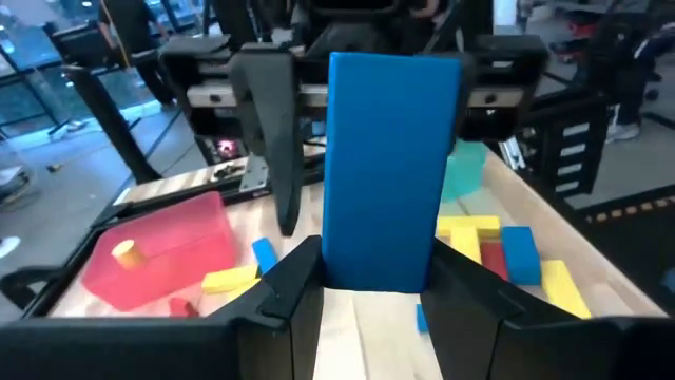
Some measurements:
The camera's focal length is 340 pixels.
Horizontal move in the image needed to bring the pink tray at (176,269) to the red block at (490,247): right.
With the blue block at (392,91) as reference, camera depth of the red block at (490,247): farther.
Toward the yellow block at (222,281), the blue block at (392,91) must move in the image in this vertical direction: down.
